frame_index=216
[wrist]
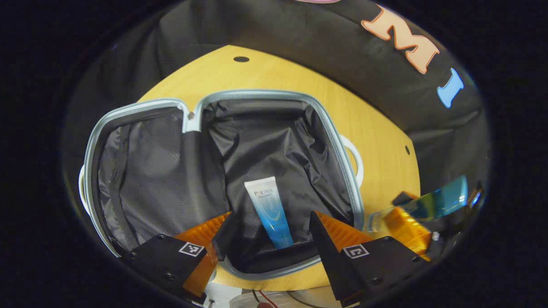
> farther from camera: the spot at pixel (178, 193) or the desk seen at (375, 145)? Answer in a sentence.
The desk seen at (375, 145) is the more distant one.
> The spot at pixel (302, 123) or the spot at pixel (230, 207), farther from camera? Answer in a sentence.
My answer is the spot at pixel (302, 123).
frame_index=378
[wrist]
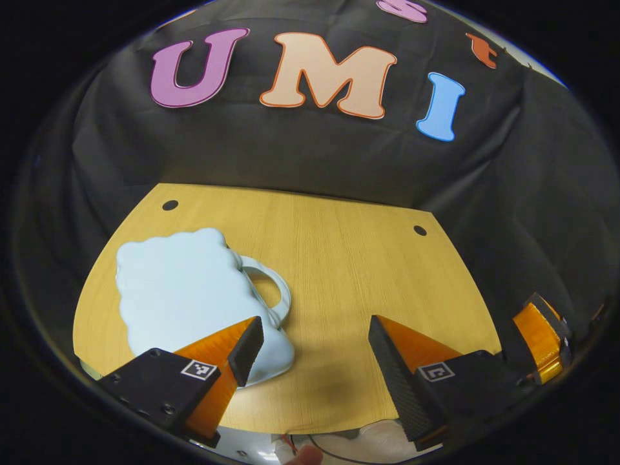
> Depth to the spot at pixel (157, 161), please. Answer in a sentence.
It's 20 in away.
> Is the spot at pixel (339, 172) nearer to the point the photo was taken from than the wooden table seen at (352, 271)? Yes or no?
no
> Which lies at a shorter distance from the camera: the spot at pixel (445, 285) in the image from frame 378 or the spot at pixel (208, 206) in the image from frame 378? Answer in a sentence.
The spot at pixel (445, 285) in the image from frame 378 is in front.
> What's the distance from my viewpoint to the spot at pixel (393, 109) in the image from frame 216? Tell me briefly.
Depth: 17 in.
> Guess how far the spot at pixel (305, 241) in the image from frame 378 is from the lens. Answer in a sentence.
Its depth is about 20 in.
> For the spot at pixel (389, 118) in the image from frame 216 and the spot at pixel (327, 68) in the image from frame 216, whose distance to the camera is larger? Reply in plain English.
Looks like the spot at pixel (389, 118) in the image from frame 216.
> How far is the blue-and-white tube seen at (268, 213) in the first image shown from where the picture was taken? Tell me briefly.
Maybe 8 in.
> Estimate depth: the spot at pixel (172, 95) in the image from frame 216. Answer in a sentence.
It's 10 in away.
